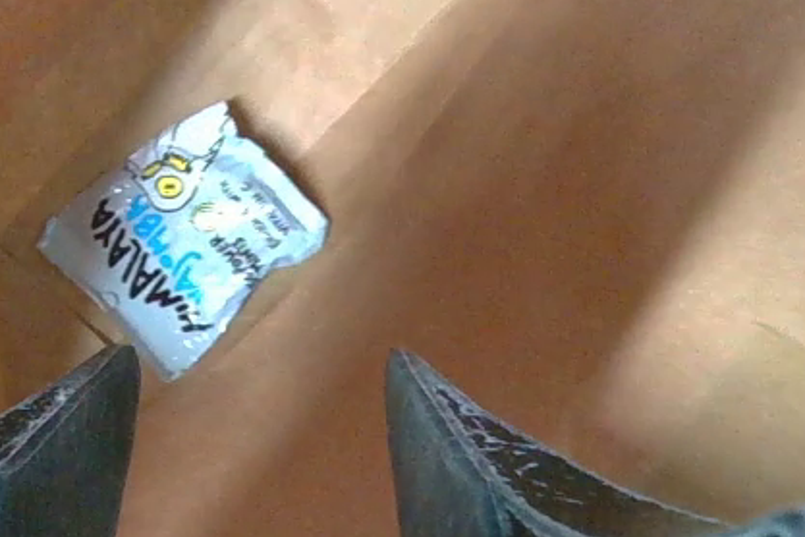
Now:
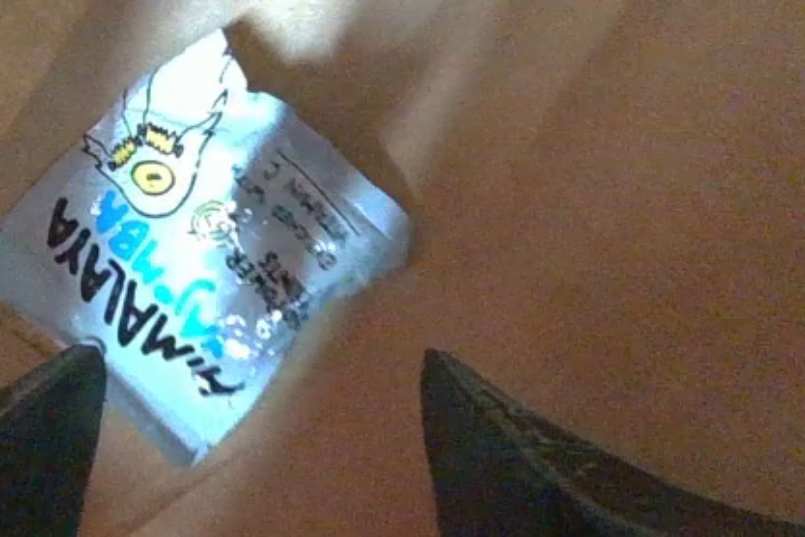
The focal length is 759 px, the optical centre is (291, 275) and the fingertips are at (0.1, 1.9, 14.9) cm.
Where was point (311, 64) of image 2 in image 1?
[276, 126]
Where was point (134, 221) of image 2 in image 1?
[152, 214]
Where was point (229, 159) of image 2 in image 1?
[220, 178]
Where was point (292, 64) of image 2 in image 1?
[265, 125]
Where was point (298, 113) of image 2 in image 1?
[265, 153]
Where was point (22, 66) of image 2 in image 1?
[95, 110]
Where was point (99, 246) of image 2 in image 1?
[125, 229]
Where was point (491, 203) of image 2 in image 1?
[373, 213]
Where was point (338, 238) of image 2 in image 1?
[283, 230]
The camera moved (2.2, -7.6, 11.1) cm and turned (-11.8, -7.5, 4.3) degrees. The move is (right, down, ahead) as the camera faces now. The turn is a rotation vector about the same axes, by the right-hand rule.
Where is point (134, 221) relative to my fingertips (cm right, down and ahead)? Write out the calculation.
Same point in image 1: (152, 214)
Lens distortion: small
Without the rotation = (152, 214) rotated by (11.8, 7.5, -4.3) degrees = (240, 61)
Parallax in y = 61 - 221 = -160 px
Pixels from centre = 61 - 275 = -214 px
Depth = (focal length * move down - pixels from centre * move ahead) / parallax = (759 * (-7.6) - (-214) * 11.1) / (-160) = (-5768.4 - (-2375.4)) / (-160) = -3393 / (-160) = 21.2 cm
Right of the camera = (x - centre x) * depth / focal length = (134 - 291) * 21.2 / 759 = -4.4 cm
Down from the camera = (y - centre y) * depth / focal length = (221 - 275) * 21.2 / 759 = -1.5 cm
From the fingertips = (right, down, depth) - fingertips = (-4.4, -1.5, 21.2) - (0.1, 1.9, 14.9) = (-4.5, -3.4, 6.3) cm
Would the fingertips close on that exact spot? no
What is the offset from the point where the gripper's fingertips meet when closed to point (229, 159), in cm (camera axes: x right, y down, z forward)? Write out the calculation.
Same point in image 1: (220, 178)
Lens distortion: small
Without the rotation = (220, 178) rotated by (11.8, 7.5, -4.3) degrees = (305, 15)
Parallax in y = 15 - 159 = -144 px
Pixels from centre = 15 - 275 = -260 px
Depth = (focal length * move down - pixels from centre * move ahead) / parallax = (759 * (-7.6) - (-260) * 11.1) / (-144) = (-5768.4 - (-2886)) / (-144) = -2882.4 / (-144) = 20.0 cm
Right of the camera = (x - centre x) * depth / focal length = (229 - 291) * 20.0 / 759 = -1.6 cm
Down from the camera = (y - centre y) * depth / focal length = (159 - 275) * 20.0 / 759 = -3.1 cm
From the fingertips = (right, down, depth) - fingertips = (-1.6, -3.1, 20.0) - (0.1, 1.9, 14.9) = (-1.7, -5.0, 5.1) cm
Would the fingertips close on that exact spot? no
